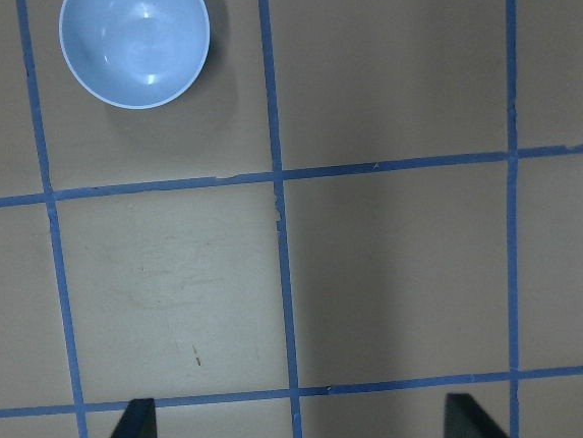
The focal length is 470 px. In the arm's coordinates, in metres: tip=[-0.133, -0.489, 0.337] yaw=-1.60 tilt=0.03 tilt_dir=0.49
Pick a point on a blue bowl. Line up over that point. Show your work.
Blue bowl: at (135, 44)
Where the gripper would land: (279, 262)
Gap right in the image ≈ -0.138 m
Gap up in the image ≈ 0.222 m
Image right, in the arm's axes = (cos(yaw), sin(yaw)) = (cos(-1.60), sin(-1.60)) = (-0.029, -1.000)
Image up, in the arm's axes = (-sin(yaw), cos(yaw)) = (1.000, -0.029)
Move = gap right × image right + gap up × image up = -0.138 × (-0.029, -1.000) + 0.222 × (1.000, -0.029) = (0.226, 0.132) m
New position = tip + move = (-0.133, -0.489) + (0.226, 0.132) = (0.093, -0.357) m
Distance to move = √(0.226² + 0.132²) = 0.262 m
Lined up before moving (within 0.02 m)? 0.262 ≥ 0.02, so no
